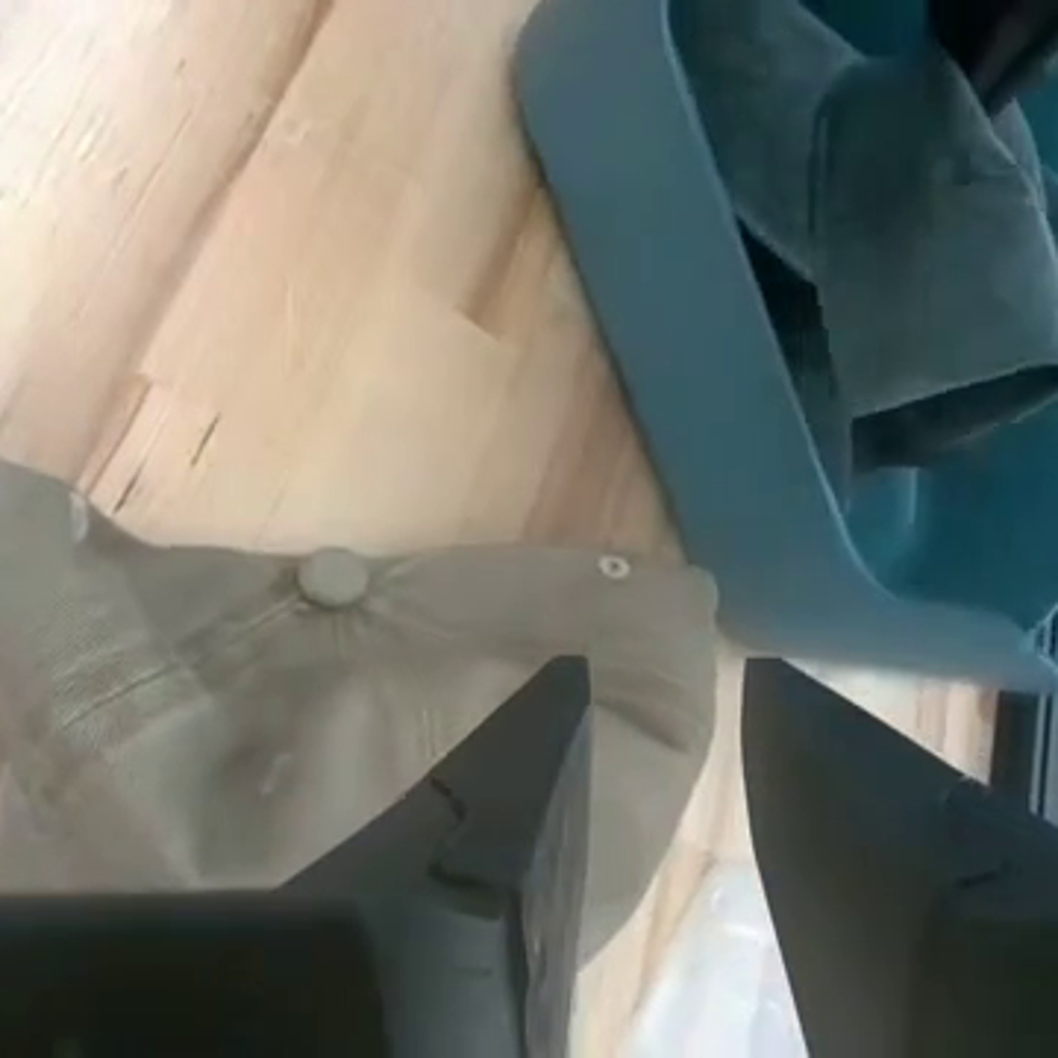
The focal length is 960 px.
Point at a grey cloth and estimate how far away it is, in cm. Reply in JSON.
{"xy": [897, 192], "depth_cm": 27.0}
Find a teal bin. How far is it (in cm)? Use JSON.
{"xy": [994, 568], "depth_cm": 36.9}
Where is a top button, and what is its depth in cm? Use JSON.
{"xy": [336, 577], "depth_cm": 22.7}
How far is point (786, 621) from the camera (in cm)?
29.3
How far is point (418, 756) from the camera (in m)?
0.186
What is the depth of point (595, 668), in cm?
22.9
